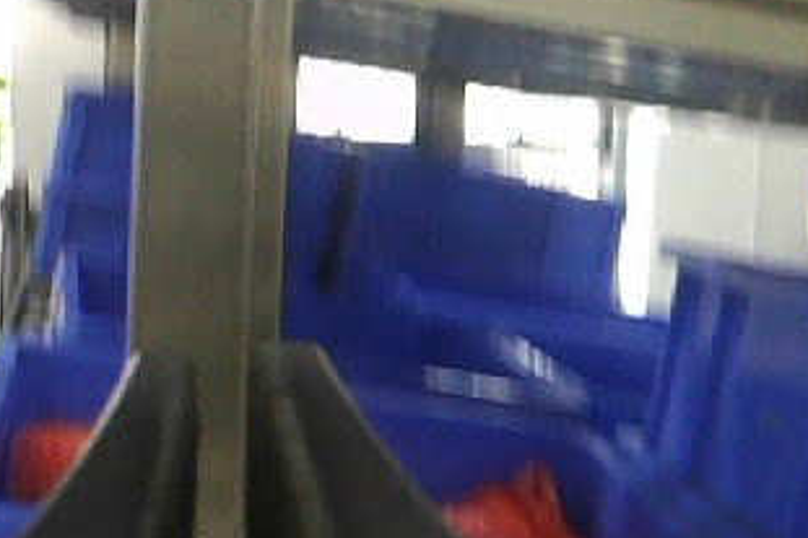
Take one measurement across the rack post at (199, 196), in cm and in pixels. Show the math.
Physical size ≈ 6.5 cm
Edge pixels: (132, 194), (283, 199)
Size in the image = √((283 − 132)² + (199 − 194)²) = 151 px
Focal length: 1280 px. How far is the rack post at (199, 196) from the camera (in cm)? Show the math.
Depth = focal length × physical size ÷ size in the image = 1280 × 6.5 ÷ 151 = 55.1 cm
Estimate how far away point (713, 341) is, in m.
0.898
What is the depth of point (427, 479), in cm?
108.7
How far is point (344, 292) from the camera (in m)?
1.241
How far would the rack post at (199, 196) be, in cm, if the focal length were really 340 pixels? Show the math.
Depth = focal length × physical size ÷ size in the image = 340 × 6.5 ÷ 151 = 14.6 cm
